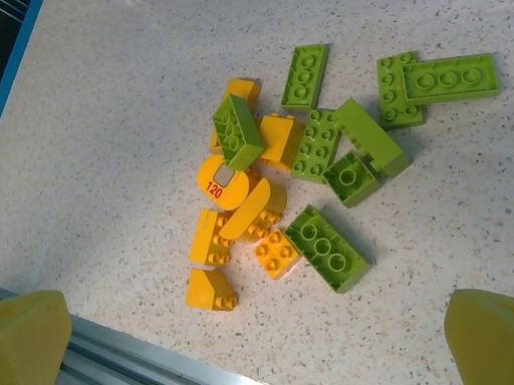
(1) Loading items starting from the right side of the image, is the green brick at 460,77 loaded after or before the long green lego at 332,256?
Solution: before
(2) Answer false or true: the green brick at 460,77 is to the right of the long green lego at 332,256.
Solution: true
